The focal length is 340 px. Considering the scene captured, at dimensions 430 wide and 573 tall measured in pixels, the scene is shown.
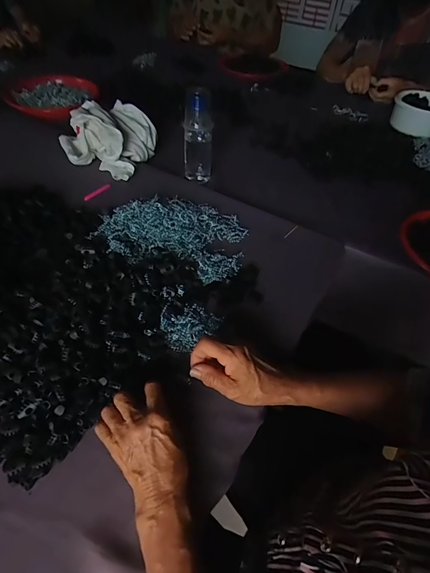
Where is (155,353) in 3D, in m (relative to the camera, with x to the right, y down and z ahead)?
(-0.080, 0.090, 0.453)

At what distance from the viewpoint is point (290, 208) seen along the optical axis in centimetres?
69.9

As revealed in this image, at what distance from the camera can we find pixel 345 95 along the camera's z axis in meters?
1.147

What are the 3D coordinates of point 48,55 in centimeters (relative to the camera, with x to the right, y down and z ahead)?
(-59.8, -83.0, 121.2)

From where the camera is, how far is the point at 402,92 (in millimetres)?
1011

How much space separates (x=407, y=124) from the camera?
3.182ft

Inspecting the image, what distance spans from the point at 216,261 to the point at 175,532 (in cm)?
37.8

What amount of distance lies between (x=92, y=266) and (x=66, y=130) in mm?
476

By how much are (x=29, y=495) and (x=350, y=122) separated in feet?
3.814

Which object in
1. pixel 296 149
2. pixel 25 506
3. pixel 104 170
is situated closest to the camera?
pixel 25 506

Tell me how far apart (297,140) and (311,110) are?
238 millimetres

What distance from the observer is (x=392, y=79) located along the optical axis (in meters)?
1.039

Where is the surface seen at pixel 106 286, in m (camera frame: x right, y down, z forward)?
(-0.153, 0.000, 0.477)

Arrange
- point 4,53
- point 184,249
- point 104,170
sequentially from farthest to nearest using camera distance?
point 4,53 > point 104,170 > point 184,249

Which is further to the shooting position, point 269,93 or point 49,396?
point 269,93

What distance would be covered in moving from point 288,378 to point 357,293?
1.133ft

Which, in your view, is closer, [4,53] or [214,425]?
[214,425]

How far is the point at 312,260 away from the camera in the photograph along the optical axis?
641 mm

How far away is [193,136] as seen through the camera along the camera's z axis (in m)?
0.694

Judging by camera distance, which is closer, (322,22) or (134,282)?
(134,282)

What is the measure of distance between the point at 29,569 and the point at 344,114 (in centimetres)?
124.9

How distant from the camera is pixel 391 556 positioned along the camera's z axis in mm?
208

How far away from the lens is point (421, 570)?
0.188 m
